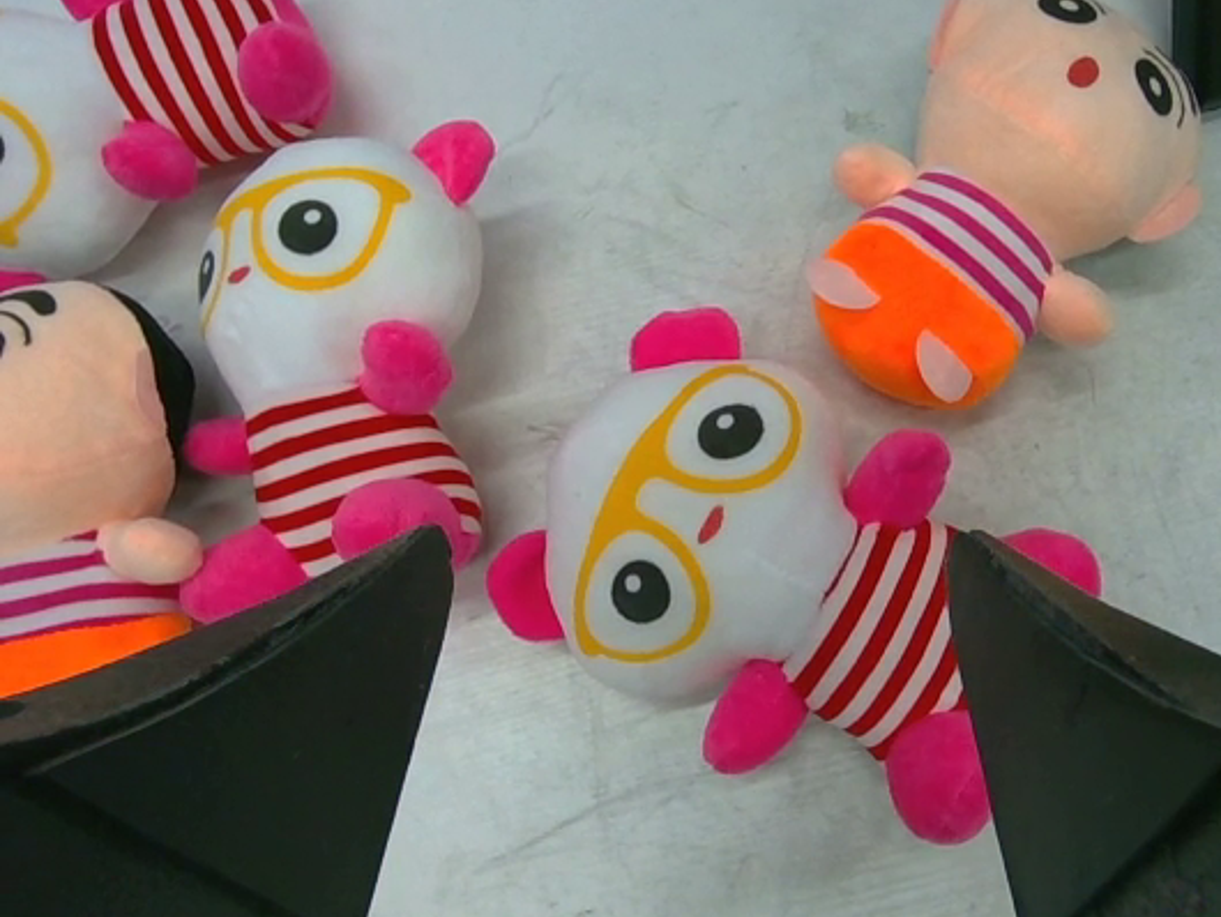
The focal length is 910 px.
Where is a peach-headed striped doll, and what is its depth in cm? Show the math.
Pixel: (1056, 144)
Opposite edges: (874, 388), (1132, 23)
Span in the image = sqrt((1132 - 874)^2 + (388 - 23)^2) = 447 px
Real span: about 16.5 cm
Depth = focal length * real span / span in the image = 910 * 16.5 / 447 = 33.6 cm
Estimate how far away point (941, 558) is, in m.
0.304
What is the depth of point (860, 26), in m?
0.437
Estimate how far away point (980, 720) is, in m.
0.131
